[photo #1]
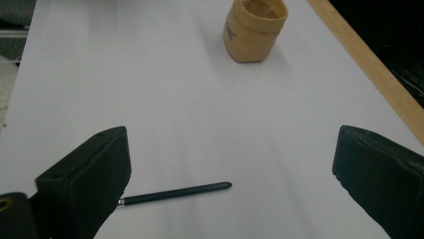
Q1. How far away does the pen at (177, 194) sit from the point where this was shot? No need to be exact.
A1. approximately 0.21 m

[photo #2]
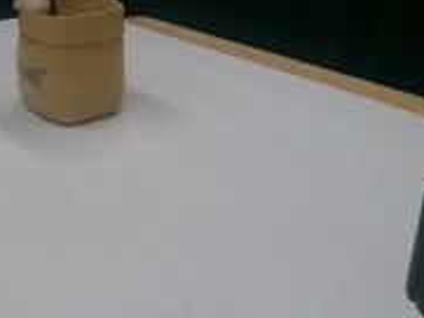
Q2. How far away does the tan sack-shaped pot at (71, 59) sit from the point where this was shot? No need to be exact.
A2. approximately 0.33 m

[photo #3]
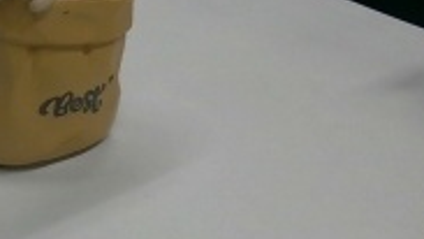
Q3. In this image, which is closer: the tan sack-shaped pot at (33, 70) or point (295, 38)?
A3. the tan sack-shaped pot at (33, 70)

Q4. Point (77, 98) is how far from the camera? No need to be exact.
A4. approximately 0.22 m

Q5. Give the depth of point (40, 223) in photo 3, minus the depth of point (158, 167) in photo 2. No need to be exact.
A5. -0.12 m

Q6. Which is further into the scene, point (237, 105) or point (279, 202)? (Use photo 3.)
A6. point (237, 105)

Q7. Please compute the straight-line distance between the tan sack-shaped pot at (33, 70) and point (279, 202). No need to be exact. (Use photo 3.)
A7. approximately 0.13 m

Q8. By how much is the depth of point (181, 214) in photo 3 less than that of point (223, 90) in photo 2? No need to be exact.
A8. 0.22 m

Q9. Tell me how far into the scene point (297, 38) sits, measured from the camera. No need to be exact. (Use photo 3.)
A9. approximately 0.49 m

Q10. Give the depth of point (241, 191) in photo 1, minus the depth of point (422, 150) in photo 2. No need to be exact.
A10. -0.14 m

